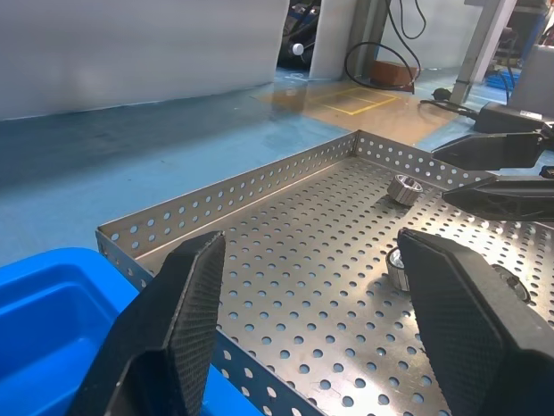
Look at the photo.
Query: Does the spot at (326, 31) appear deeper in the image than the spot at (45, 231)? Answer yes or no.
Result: yes
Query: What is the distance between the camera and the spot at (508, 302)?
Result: 6.6 cm
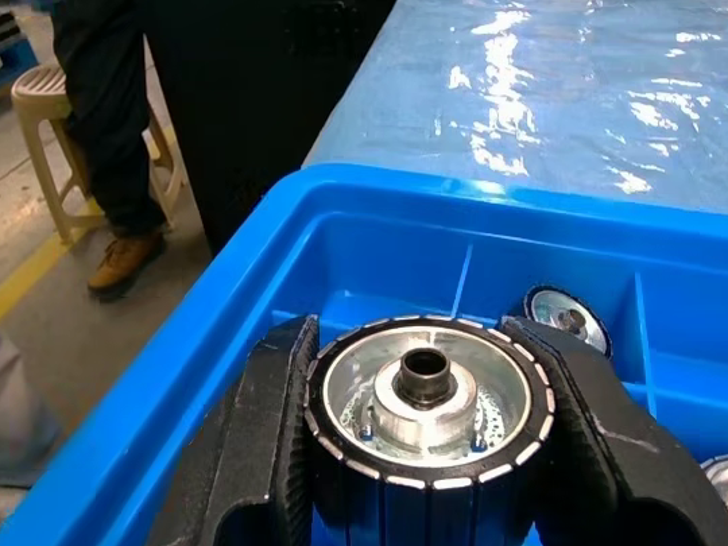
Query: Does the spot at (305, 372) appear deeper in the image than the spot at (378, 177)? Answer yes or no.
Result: no
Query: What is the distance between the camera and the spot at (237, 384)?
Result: 7.4 cm
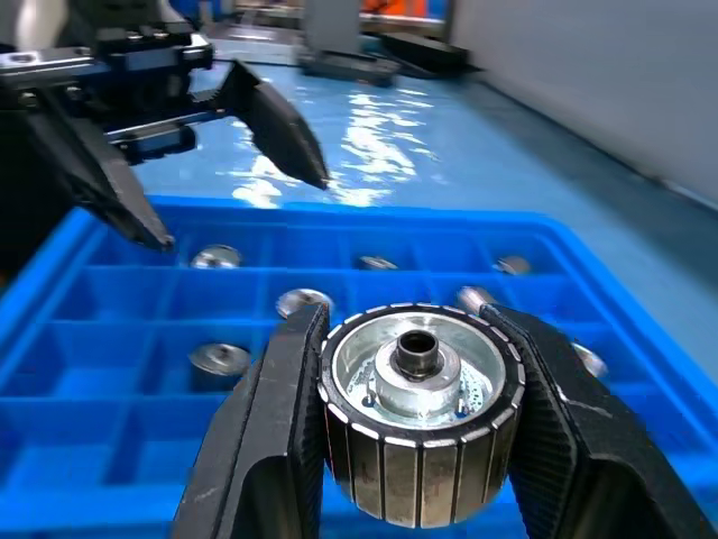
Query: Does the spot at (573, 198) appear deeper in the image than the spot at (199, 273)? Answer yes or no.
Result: yes
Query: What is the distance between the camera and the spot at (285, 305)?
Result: 26.6 cm
